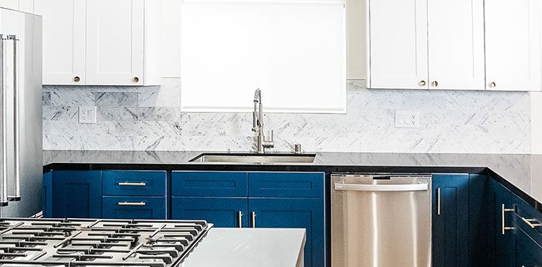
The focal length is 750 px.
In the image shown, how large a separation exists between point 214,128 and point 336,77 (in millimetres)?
870

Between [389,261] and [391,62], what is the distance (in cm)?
123

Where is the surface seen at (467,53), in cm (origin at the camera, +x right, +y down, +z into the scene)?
(120, -49, 459)

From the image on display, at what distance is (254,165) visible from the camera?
420 centimetres

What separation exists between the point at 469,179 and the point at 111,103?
2327mm

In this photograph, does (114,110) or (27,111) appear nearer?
(27,111)

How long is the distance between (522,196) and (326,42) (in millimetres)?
2034

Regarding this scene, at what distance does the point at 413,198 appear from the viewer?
4152 millimetres

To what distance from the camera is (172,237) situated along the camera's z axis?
1.95 meters

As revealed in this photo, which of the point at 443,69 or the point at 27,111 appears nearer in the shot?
the point at 27,111

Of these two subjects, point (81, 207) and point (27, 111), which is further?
point (81, 207)

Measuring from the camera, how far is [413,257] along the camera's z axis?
4.17 metres

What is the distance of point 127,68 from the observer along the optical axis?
4.53 meters

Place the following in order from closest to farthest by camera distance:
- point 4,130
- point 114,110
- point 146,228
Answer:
point 146,228
point 4,130
point 114,110

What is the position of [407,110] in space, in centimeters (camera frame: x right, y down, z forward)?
(89, -15, 490)

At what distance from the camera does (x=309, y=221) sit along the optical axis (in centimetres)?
420

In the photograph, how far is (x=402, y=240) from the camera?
4165 millimetres

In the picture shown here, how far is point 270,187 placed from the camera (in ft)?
13.8

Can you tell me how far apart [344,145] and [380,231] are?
0.89 meters

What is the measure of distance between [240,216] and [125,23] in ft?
4.45

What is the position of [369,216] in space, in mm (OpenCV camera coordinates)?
(551, 467, 4165)

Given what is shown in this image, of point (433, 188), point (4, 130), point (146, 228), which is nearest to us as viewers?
point (146, 228)

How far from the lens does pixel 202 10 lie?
16.3ft
